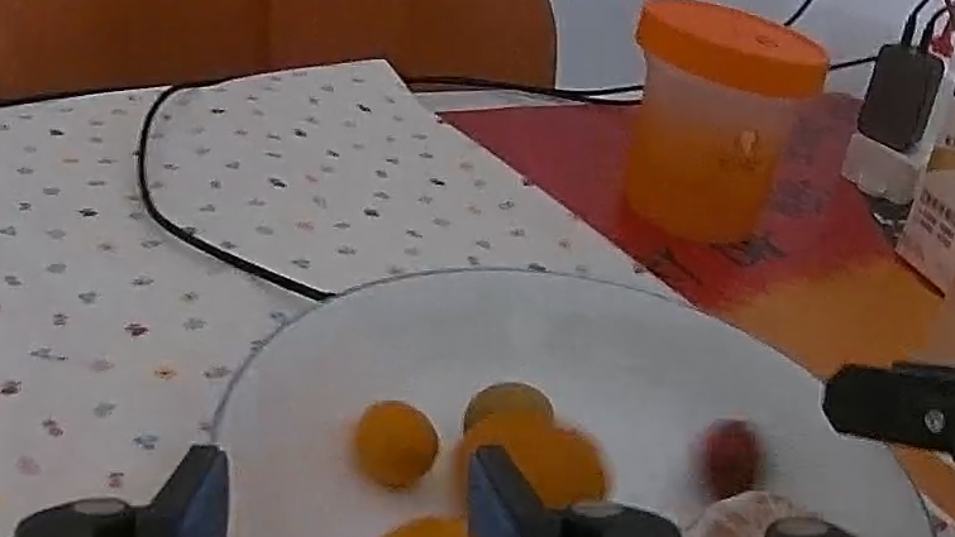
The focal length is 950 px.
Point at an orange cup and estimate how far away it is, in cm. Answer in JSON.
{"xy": [730, 81], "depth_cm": 41.2}
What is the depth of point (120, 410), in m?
0.288
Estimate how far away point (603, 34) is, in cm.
110.4
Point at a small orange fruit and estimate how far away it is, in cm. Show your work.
Location: (394, 435)
Opposite edges: (359, 417), (428, 469)
Apparent size = √((428 − 359)² + (469 − 417)²) = 86 px
True size ≈ 2.5 cm
Distance = focal length × true size ÷ apparent size = 950 × 2.5 ÷ 86 = 27.6 cm
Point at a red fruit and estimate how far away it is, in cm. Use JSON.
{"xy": [730, 451], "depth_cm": 28.5}
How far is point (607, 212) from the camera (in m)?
0.478
